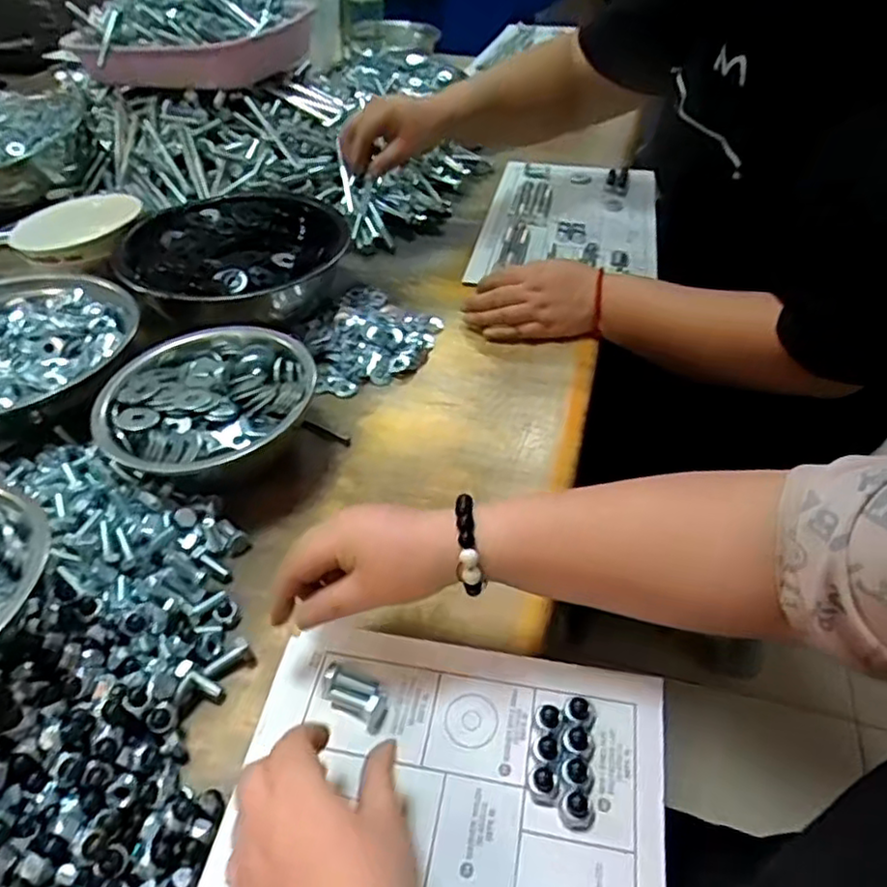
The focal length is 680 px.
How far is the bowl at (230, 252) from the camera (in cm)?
73.6
